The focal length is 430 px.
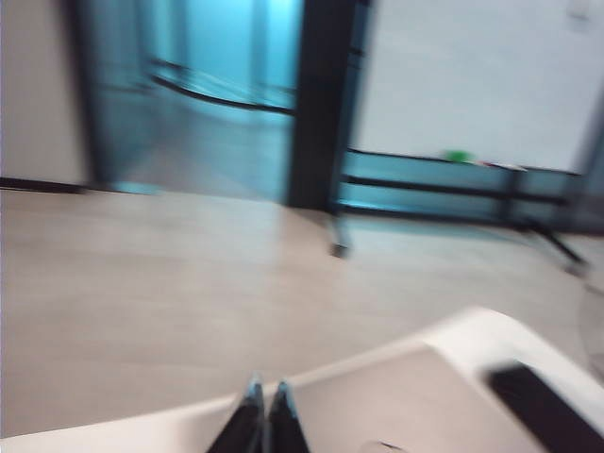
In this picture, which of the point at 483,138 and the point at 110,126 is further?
the point at 110,126

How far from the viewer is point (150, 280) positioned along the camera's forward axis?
174.1 centimetres

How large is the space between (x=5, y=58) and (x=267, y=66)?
206.5cm

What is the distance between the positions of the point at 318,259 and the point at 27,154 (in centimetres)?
157.2

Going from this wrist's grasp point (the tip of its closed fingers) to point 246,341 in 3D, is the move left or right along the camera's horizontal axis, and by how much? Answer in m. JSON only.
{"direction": "left", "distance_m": 0.215}

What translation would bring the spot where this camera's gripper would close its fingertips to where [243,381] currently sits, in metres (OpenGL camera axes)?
(-0.200, -0.449, -1.262)

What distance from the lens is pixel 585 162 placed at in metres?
2.210

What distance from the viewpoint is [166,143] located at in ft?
10.435

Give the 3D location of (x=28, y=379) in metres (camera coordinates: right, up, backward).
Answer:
(-0.823, -0.445, -1.256)

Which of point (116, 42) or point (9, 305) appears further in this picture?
point (116, 42)

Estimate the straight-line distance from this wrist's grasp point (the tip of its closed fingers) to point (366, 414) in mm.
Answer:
400

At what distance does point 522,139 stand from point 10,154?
2565 millimetres

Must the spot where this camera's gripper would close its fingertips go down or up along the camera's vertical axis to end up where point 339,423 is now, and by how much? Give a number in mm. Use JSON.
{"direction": "down", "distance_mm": 162}

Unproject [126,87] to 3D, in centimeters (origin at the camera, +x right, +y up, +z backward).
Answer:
(-112.8, 86.7, -265.4)

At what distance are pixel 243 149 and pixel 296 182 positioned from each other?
104.4 cm

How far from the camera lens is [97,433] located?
0.417 m

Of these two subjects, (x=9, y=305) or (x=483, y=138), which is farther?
(x=483, y=138)

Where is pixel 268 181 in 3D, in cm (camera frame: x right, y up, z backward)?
(-27.6, 30.7, -283.7)

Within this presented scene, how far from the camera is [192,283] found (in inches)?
69.28

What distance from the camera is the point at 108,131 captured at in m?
2.342

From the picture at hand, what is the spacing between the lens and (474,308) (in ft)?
6.165

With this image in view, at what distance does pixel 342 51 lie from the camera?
2116mm

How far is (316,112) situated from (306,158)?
0.256m

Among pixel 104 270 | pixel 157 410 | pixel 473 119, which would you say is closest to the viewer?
pixel 157 410

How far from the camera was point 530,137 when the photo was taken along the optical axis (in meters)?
2.124

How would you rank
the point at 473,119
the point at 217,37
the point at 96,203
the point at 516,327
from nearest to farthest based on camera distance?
the point at 516,327
the point at 473,119
the point at 96,203
the point at 217,37

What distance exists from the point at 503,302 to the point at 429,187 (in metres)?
0.710
